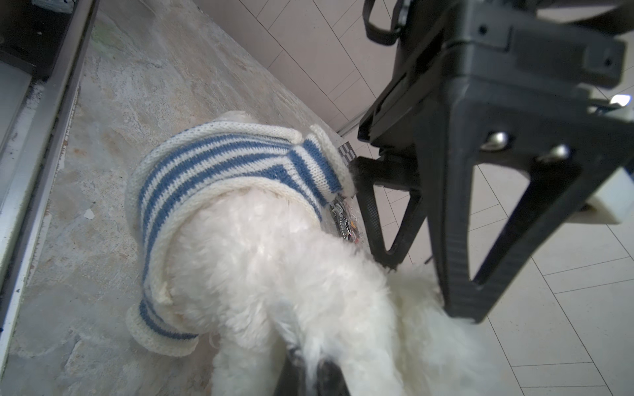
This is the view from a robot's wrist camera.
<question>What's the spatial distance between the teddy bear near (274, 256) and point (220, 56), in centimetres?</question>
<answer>48.1 cm.</answer>
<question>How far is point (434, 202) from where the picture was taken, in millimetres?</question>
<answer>84 mm.</answer>
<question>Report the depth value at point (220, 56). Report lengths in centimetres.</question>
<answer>43.7 cm.</answer>
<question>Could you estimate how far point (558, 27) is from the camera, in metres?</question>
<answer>0.072 m.</answer>
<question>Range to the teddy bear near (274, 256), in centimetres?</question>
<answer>9.7 cm.</answer>
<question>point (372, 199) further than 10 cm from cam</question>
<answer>Yes.</answer>
